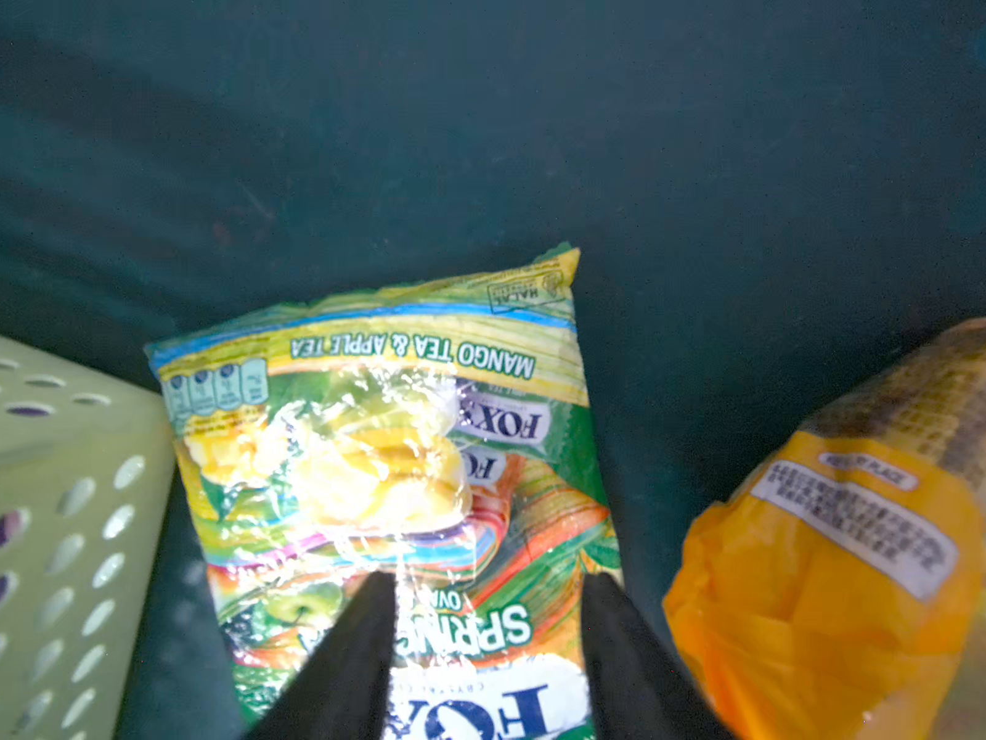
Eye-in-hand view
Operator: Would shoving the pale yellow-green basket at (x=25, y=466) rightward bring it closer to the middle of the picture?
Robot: Yes.
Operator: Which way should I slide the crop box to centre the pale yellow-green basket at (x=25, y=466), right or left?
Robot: Left.
